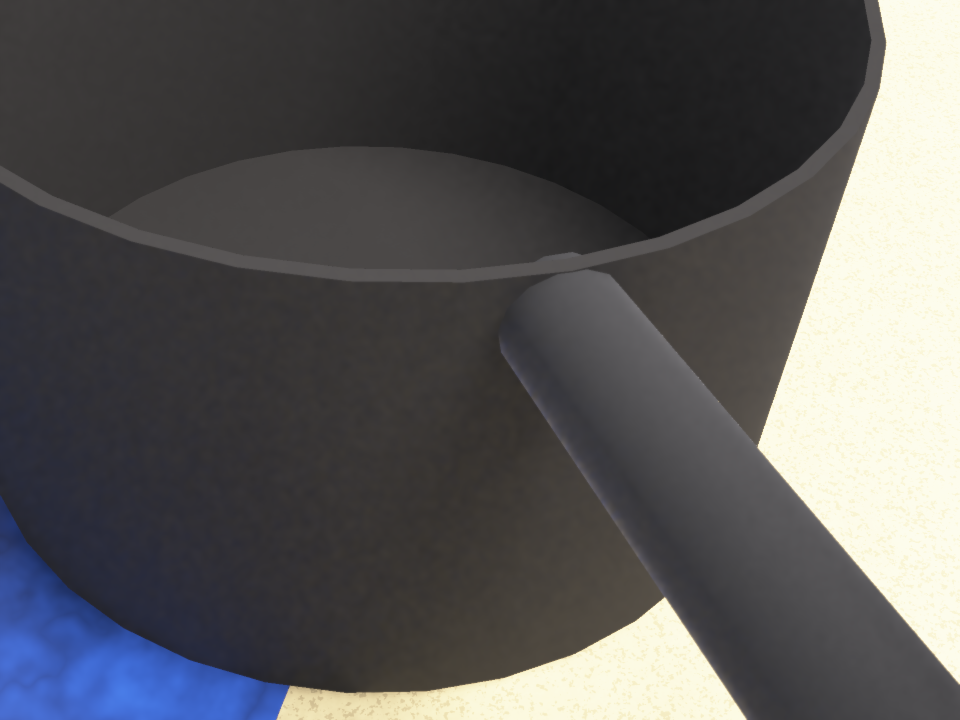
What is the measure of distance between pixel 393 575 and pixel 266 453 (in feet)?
0.13

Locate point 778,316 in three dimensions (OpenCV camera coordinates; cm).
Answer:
(5.8, -0.8, 27.6)

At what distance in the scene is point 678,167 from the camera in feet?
1.28

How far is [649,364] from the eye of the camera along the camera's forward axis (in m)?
0.20

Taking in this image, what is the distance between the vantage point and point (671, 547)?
17.9 centimetres

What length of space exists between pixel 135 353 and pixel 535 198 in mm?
202

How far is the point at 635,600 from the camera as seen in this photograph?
12.20 inches

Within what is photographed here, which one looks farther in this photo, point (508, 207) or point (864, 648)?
point (508, 207)

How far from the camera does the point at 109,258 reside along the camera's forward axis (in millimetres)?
226

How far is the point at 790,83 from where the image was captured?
0.34m

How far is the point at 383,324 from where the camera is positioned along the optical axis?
224 mm

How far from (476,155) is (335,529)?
197mm

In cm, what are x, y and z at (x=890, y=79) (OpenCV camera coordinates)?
(14.1, -9.7, 49.3)

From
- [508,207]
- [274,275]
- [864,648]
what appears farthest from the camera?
[508,207]

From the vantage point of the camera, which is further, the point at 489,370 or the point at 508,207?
the point at 508,207

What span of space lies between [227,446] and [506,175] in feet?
0.66

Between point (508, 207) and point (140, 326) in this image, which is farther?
point (508, 207)

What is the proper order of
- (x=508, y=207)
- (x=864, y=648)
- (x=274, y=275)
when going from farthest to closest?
(x=508, y=207), (x=274, y=275), (x=864, y=648)

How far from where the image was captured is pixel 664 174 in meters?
0.40

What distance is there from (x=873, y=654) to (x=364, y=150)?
11.95 inches

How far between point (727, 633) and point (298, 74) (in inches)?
11.13

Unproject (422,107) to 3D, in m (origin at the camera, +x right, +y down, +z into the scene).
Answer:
(-0.017, -0.075, 0.425)

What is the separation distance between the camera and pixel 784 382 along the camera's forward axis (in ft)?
1.24
